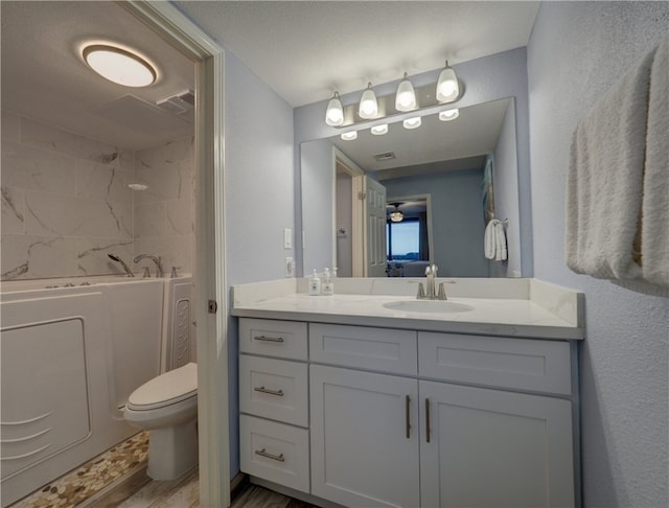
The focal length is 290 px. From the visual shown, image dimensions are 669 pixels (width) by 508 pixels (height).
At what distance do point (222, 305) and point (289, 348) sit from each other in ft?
1.15

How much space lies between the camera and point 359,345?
111cm

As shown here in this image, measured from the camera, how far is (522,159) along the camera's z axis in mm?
1403

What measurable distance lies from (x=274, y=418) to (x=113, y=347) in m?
1.21

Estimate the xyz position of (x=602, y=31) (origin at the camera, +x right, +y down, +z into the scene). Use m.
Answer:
(0.62, -0.52, 0.67)

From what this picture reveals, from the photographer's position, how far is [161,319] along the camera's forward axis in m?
2.07

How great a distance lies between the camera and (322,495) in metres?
1.16

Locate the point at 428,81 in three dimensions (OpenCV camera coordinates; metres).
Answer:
(0.50, -0.92, 1.54)

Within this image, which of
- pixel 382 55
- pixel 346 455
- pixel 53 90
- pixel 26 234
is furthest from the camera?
pixel 26 234

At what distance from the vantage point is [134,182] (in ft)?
8.57

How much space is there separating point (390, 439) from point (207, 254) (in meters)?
1.03

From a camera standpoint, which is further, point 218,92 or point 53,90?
point 53,90

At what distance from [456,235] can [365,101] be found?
89cm

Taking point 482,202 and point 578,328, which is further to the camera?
point 482,202

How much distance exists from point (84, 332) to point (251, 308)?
42.6 inches

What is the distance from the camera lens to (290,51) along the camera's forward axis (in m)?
1.39

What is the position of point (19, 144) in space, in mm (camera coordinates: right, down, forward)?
(-2181, -756, 2010)

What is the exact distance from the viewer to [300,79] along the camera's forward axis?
1.60m

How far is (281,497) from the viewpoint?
50.9 inches

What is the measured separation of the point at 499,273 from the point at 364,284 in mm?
709

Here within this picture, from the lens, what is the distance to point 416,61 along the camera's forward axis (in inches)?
57.4

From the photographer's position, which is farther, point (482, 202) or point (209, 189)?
point (482, 202)

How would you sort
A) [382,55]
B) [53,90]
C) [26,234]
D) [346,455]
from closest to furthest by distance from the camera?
[346,455] → [382,55] → [53,90] → [26,234]
